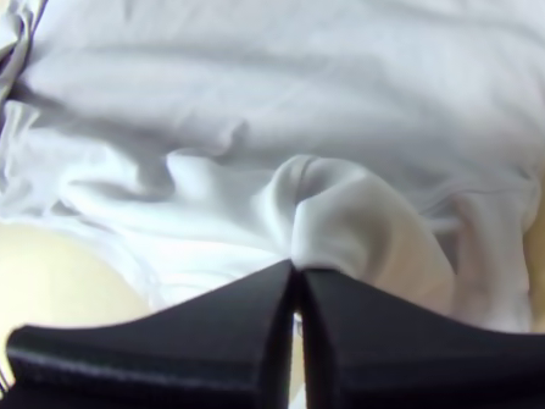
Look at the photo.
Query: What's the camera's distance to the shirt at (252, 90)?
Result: 10.1 in
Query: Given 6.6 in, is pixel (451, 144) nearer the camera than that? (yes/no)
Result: no
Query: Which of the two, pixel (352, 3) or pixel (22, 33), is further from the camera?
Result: pixel (22, 33)
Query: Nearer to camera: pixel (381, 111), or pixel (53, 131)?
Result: pixel (381, 111)
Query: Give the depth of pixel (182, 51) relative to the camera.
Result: 10.8 in
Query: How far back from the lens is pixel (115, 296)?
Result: 10.8 in
